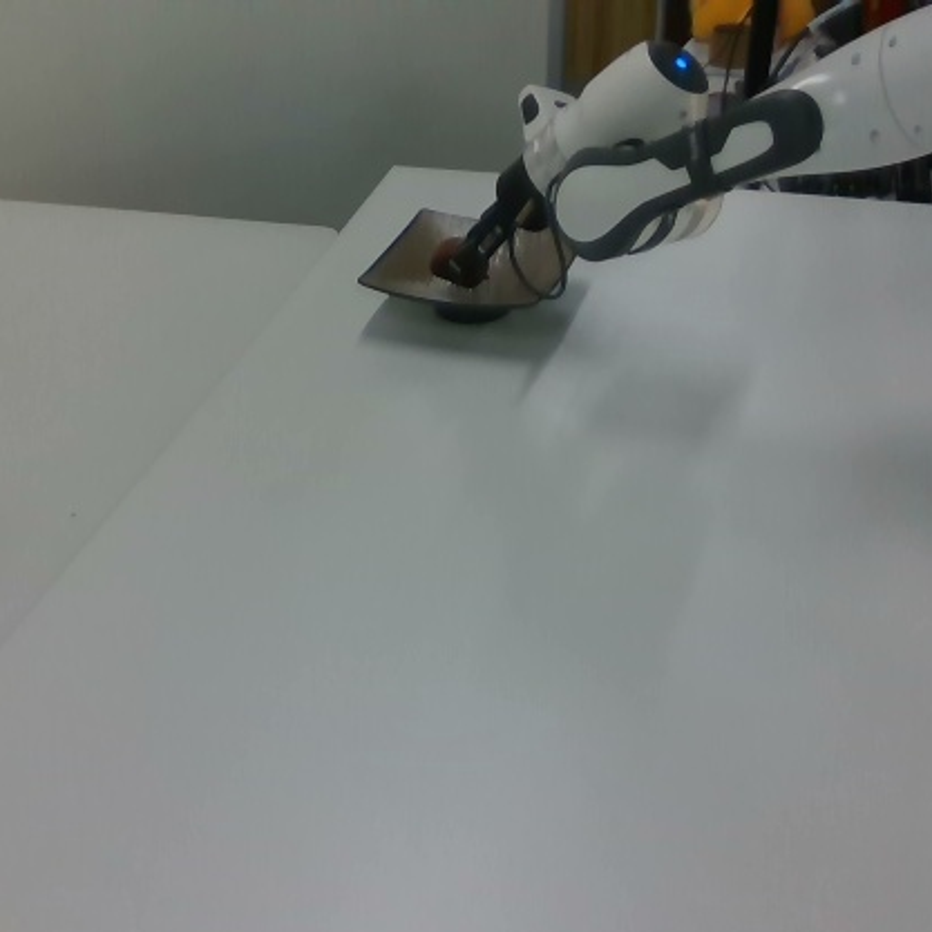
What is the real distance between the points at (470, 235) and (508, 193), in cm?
7.9
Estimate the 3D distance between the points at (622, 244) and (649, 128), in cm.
13.2
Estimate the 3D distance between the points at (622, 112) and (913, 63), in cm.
28.6
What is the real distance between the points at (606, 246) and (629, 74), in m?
0.17
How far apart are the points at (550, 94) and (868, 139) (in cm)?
38.6
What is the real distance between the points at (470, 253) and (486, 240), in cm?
2.5
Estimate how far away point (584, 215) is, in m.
1.24
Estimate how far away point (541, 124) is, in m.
1.37
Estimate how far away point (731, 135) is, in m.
1.14
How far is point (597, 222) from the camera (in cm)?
123.4
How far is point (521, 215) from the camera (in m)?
1.42
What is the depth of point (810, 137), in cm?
111.1
